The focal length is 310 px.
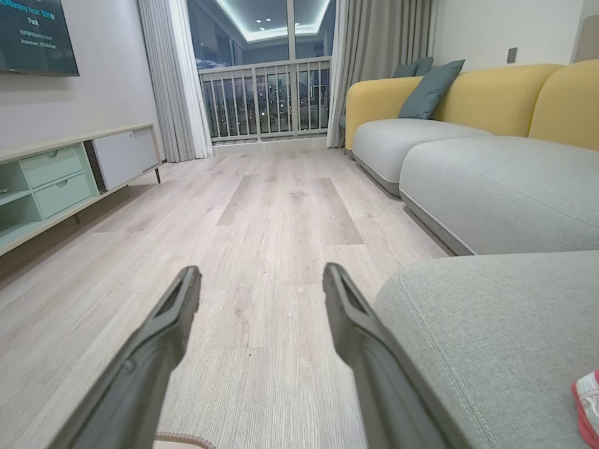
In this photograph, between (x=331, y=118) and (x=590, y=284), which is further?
(x=331, y=118)

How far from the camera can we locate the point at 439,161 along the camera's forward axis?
4.487 feet

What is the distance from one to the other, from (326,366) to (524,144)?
1.189 m

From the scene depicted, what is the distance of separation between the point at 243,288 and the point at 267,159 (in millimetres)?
2562

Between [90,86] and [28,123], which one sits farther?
[90,86]

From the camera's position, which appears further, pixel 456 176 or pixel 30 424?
pixel 456 176

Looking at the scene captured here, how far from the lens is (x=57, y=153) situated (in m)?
1.452

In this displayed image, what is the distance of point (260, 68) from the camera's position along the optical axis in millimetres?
3928

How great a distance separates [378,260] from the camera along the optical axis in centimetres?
128.4

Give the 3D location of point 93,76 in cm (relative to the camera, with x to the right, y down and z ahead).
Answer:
(-163.5, -118.9, 227.0)

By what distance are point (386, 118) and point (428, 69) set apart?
0.875 m

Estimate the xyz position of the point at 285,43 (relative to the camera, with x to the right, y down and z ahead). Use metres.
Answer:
(-0.183, -2.327, 3.993)

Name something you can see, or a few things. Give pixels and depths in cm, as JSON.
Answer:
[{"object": "seat", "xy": [491, 318], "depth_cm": 40.6}]

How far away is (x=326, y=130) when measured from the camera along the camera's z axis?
420.6cm

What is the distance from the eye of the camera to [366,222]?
1.656m

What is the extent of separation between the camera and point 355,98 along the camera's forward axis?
2.942 m

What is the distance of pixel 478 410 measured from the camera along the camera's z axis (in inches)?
12.47

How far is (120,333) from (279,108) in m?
3.740
